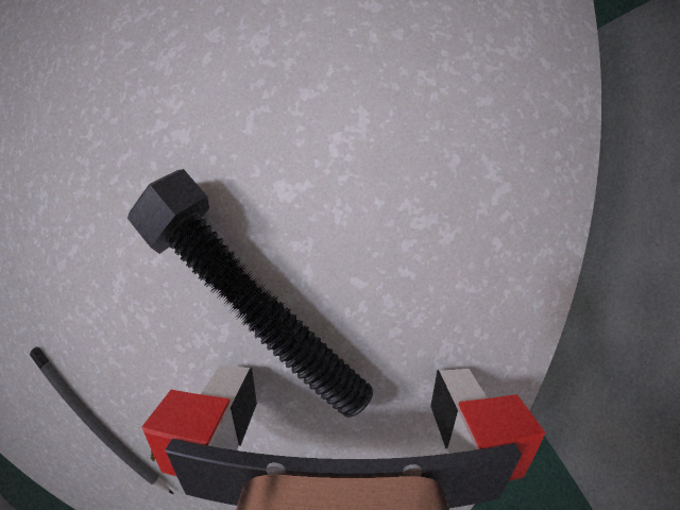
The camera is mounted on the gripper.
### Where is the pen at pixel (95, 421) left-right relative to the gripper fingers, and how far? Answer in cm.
Left by 15.0 centimeters.

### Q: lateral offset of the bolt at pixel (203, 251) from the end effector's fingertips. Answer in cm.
Left by 4.6 centimeters.

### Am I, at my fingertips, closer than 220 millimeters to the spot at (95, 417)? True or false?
True.

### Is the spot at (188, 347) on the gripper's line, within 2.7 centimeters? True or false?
False.

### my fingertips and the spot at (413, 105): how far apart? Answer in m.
0.109 meters.

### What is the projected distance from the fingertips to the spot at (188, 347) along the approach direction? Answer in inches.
0.3 inches.

